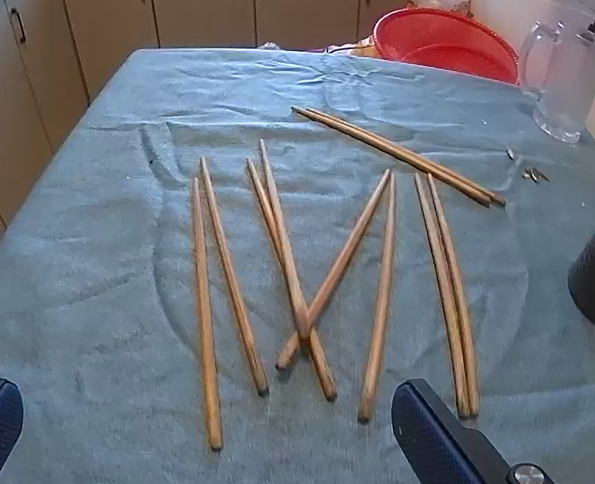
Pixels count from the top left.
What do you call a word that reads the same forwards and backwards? It's called a palindrome, like "level".
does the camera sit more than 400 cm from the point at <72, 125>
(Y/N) N
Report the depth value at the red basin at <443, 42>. About 95.5 cm.
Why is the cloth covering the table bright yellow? The cloth isn't bright yellow; it's a muted blue-green.
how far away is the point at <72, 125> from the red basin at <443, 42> 137.5 cm or so.
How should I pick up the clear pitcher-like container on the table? Hold it firmly by its handle and keep it upright so that nothing tips out.
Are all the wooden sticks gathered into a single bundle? No, they're spread out.
